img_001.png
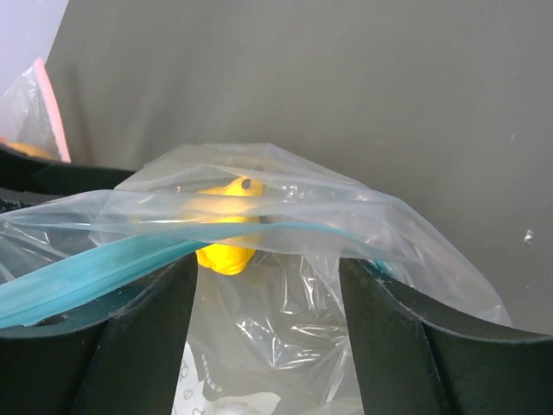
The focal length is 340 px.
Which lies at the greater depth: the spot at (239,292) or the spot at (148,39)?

spot at (148,39)

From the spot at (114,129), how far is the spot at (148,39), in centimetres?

10.5

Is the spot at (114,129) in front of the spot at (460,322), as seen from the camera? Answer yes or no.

No.

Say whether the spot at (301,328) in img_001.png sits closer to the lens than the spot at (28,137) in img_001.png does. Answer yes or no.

Yes.

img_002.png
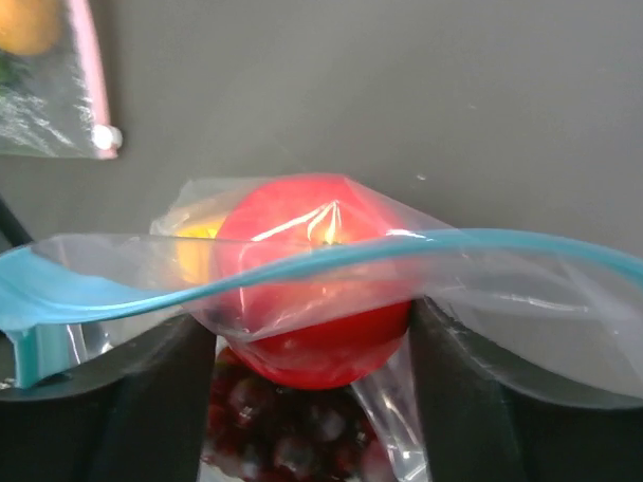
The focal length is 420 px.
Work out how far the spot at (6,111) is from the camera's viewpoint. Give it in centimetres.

29.6

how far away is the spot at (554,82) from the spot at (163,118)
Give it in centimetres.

23.9

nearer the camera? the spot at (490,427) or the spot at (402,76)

spot at (490,427)

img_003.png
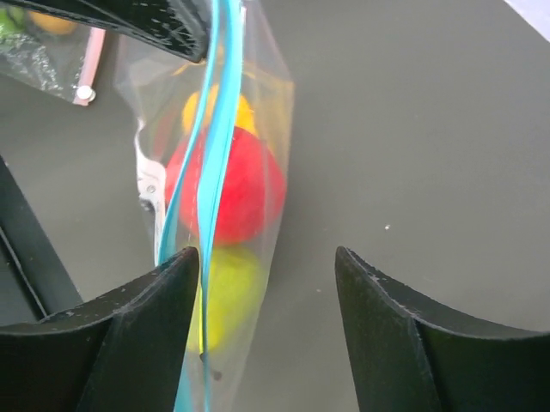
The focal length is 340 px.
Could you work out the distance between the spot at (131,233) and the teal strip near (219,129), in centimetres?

27.5

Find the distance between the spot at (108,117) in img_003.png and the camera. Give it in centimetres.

38.3

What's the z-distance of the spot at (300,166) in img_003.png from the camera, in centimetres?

38.9

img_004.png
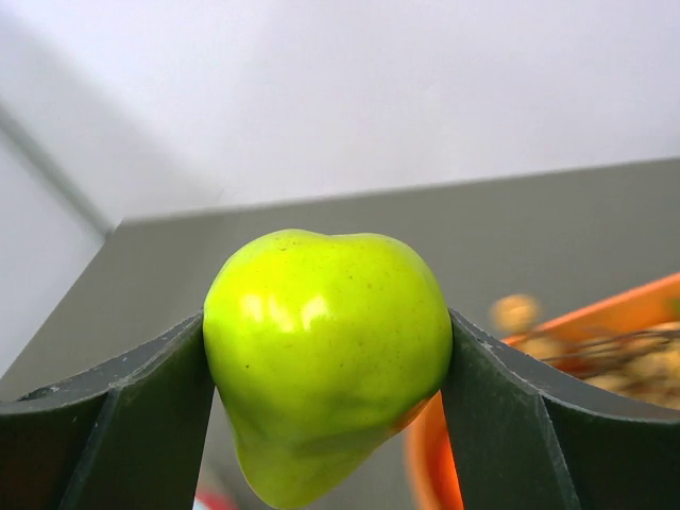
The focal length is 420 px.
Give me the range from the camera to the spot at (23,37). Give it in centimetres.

64.5

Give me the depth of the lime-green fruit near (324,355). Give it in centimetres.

9.9

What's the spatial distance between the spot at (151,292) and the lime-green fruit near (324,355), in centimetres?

73.1

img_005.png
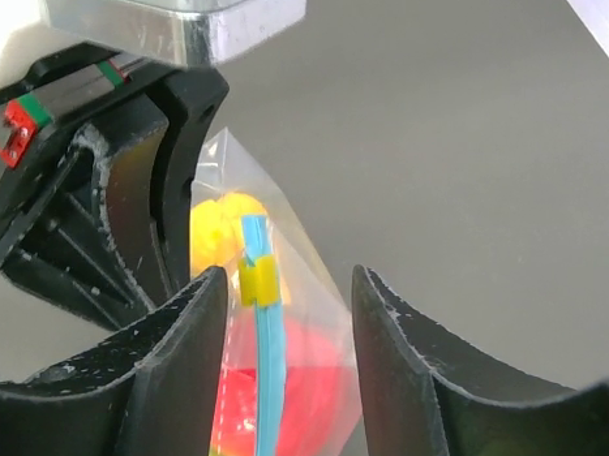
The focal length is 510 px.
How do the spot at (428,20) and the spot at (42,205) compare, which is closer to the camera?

spot at (42,205)

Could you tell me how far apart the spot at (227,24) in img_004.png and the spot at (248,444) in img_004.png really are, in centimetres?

60.6

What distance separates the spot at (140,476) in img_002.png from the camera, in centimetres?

7.6

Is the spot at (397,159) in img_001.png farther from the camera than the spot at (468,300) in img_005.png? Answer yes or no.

No.

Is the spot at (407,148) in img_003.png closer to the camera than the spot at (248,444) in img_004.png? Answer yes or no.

No.

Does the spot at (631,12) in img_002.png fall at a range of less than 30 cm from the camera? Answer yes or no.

Yes.

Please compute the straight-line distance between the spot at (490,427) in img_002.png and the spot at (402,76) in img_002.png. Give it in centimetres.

20.1

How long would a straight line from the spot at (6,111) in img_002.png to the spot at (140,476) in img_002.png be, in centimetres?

32.1

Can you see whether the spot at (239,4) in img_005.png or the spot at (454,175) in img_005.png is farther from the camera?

spot at (454,175) in img_005.png

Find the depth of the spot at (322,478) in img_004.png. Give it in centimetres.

12.9

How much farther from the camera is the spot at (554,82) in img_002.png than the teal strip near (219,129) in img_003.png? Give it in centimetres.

9.6

